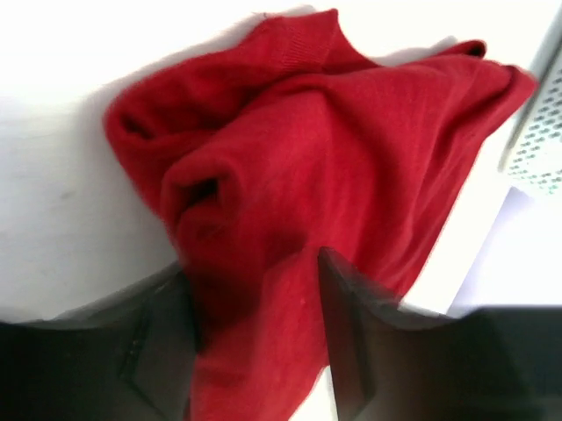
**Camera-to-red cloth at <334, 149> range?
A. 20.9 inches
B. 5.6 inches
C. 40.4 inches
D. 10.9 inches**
B

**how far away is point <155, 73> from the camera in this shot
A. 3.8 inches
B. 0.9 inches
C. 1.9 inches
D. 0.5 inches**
A

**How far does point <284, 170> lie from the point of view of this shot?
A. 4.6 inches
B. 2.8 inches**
A

